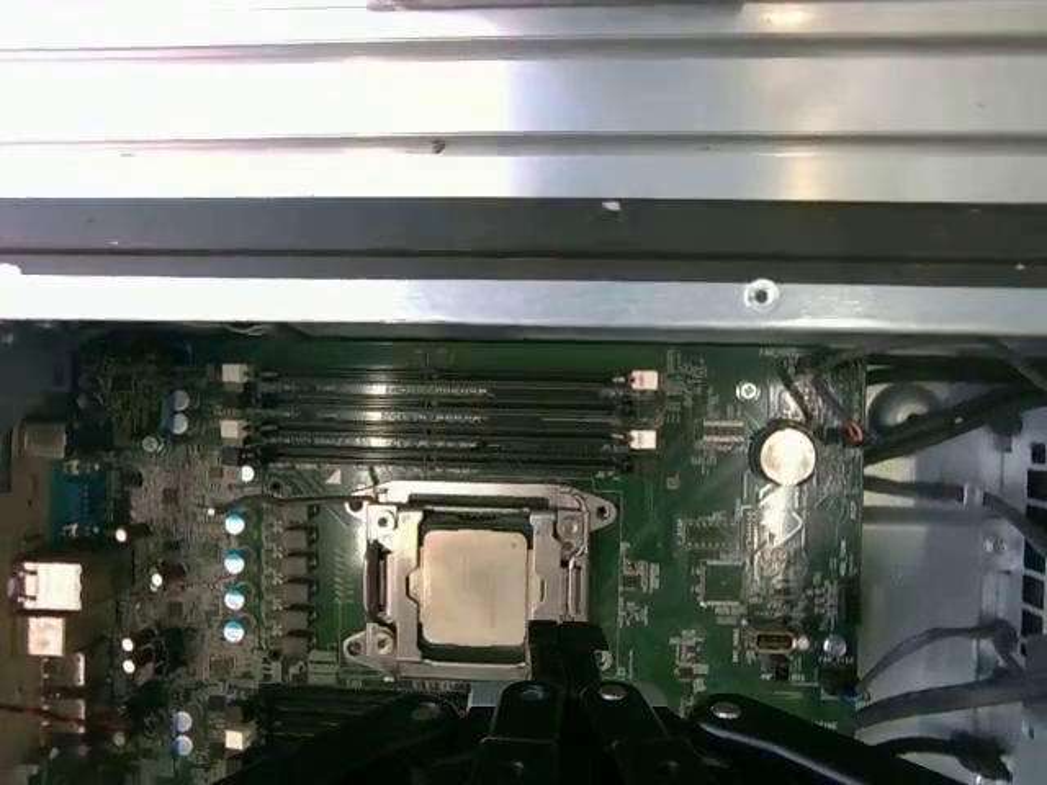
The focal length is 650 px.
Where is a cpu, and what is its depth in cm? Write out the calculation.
Pixel: (476, 587)
Opposite edges: (463, 646), (474, 529)
Apparent size = sqrt((474 - 463)**2 + (646 - 529)**2) = 118 px
Physical size ~ 4.5 cm
Distance = focal length * physical size / apparent size = 650 * 4.5 / 118 = 24.8 cm
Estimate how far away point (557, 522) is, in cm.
24.2
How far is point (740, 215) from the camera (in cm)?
9.3
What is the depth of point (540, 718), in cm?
10.5
